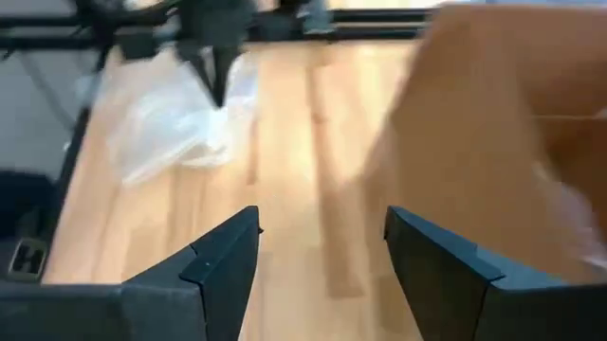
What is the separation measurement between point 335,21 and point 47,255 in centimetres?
58.5

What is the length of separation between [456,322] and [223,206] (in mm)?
403

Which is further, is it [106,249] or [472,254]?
[106,249]

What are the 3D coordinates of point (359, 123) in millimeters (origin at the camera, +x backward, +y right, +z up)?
(-511, 94, 80)

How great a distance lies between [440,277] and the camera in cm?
7.3

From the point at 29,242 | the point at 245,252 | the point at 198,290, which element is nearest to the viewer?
the point at 198,290

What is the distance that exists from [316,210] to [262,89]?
9.23 inches

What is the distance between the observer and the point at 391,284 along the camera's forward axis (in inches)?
15.94

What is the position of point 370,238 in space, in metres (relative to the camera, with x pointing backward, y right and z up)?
(-0.431, 0.094, -0.093)

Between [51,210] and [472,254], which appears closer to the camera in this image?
[472,254]

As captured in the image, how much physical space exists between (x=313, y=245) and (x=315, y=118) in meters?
0.209

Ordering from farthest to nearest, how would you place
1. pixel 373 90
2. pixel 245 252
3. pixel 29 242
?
pixel 373 90 → pixel 29 242 → pixel 245 252

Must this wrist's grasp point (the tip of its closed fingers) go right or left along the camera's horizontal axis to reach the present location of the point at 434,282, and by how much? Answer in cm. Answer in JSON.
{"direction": "right", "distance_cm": 2.2}

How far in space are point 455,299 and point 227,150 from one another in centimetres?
43.9

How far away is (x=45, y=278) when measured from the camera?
1.247 feet

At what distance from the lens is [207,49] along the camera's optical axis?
0.336 meters

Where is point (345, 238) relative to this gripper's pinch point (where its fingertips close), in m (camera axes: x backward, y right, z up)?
(-0.320, 0.049, -0.074)

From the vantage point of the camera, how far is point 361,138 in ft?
1.637

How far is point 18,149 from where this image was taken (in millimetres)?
427

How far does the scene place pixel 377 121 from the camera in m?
0.512

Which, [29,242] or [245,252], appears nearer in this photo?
[245,252]

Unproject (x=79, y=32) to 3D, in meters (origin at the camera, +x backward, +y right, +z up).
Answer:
(-0.471, -0.347, 0.216)

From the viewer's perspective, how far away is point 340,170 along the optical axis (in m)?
0.473

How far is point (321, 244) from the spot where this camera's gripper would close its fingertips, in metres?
0.326

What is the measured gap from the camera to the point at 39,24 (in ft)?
1.561

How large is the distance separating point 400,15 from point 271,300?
21.79 inches

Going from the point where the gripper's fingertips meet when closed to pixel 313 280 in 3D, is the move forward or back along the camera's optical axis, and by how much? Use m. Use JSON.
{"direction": "forward", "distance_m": 0.295}
